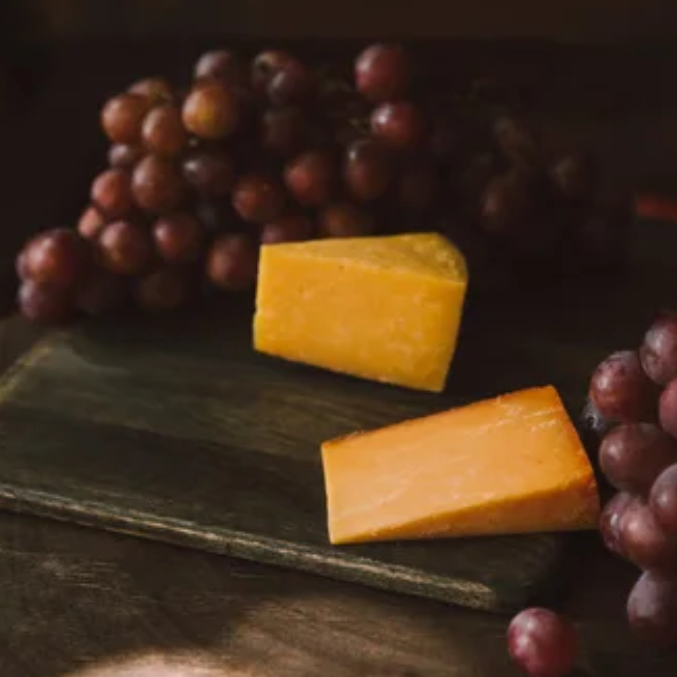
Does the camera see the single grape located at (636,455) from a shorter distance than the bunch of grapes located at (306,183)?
Yes.
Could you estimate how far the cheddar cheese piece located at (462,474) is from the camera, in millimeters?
~647 mm.
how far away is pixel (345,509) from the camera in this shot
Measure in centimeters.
~64.6 cm.
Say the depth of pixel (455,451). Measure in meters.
~0.653 m.
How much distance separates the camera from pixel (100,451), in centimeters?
~68.9 cm.
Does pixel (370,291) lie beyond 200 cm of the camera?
No.
